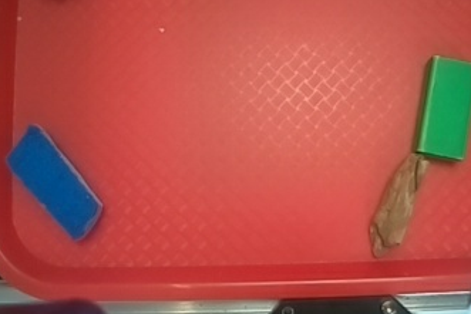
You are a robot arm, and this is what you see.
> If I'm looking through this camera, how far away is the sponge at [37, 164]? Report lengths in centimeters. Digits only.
28.5
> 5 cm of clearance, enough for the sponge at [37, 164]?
Yes
